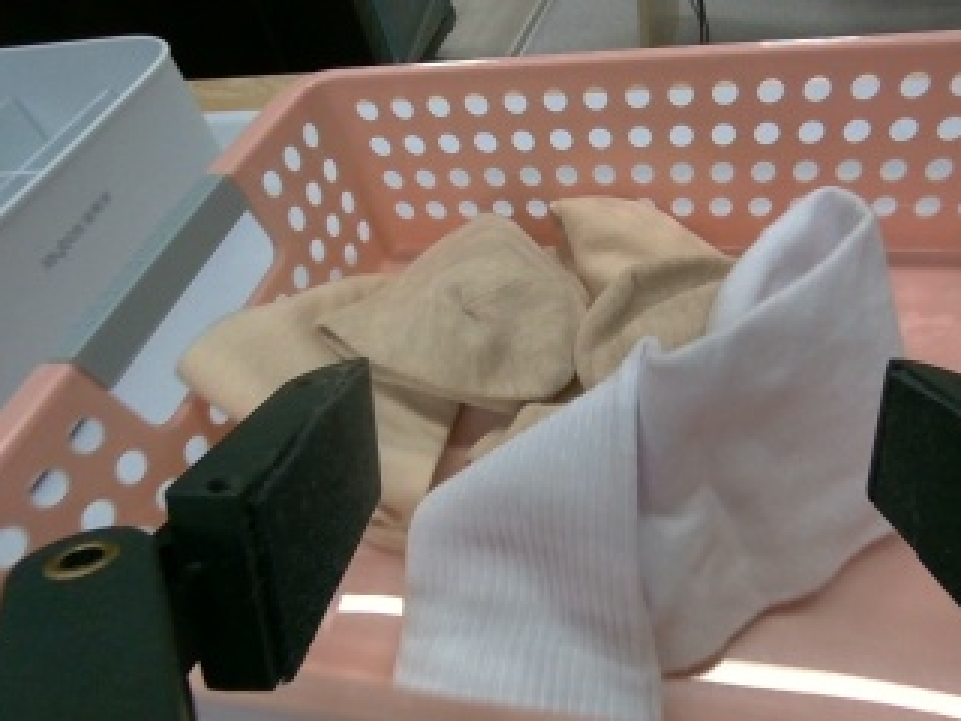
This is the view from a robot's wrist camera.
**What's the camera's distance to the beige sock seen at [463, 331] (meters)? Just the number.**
0.214

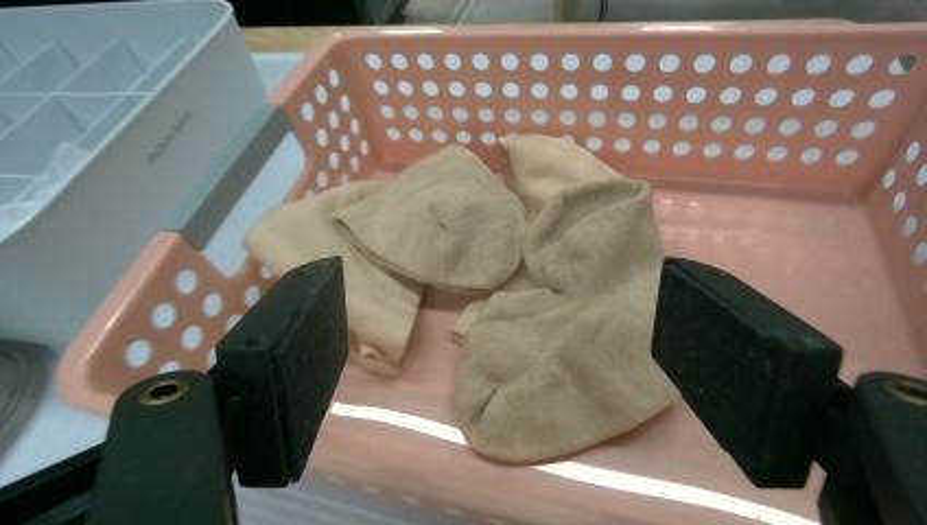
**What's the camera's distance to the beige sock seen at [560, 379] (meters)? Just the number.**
0.185

